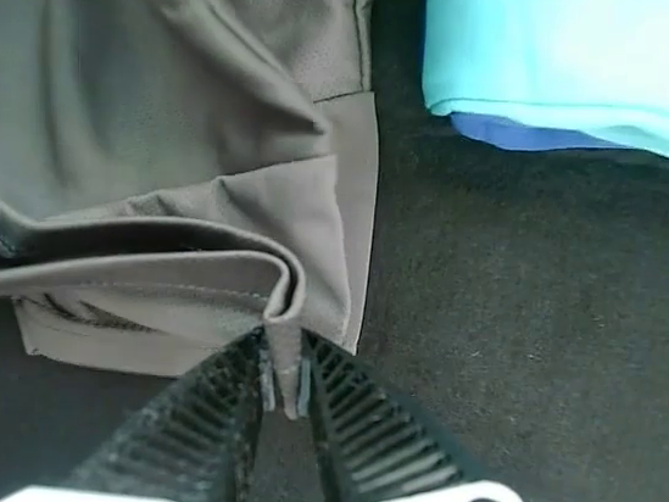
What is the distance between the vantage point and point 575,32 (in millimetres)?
138

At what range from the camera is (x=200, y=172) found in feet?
0.595

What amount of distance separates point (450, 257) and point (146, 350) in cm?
11.1

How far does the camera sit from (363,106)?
0.183 m

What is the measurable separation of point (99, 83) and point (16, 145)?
35 mm

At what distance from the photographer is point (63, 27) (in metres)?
0.172

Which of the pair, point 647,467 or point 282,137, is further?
point 647,467

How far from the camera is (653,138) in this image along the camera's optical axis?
14.6 cm

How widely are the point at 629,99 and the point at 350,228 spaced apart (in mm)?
91

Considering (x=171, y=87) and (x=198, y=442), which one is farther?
(x=171, y=87)

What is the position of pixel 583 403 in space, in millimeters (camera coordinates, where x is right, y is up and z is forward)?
(93, -57, 213)

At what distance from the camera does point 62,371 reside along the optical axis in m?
0.204

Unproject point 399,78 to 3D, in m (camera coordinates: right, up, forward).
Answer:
(0.021, 0.057, 0.186)

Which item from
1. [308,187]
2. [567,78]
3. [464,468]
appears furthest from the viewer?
[308,187]

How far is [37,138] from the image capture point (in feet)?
0.589

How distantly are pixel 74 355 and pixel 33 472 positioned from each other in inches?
2.21

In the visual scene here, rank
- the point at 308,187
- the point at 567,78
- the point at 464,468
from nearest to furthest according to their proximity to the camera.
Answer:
the point at 464,468, the point at 567,78, the point at 308,187

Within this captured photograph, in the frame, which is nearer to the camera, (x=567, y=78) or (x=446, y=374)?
(x=567, y=78)

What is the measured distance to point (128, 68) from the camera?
17.5 centimetres

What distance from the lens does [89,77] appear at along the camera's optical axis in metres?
0.176

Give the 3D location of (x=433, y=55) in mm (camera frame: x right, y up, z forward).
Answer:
(26, 52, 150)

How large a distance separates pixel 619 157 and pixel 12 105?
0.203m
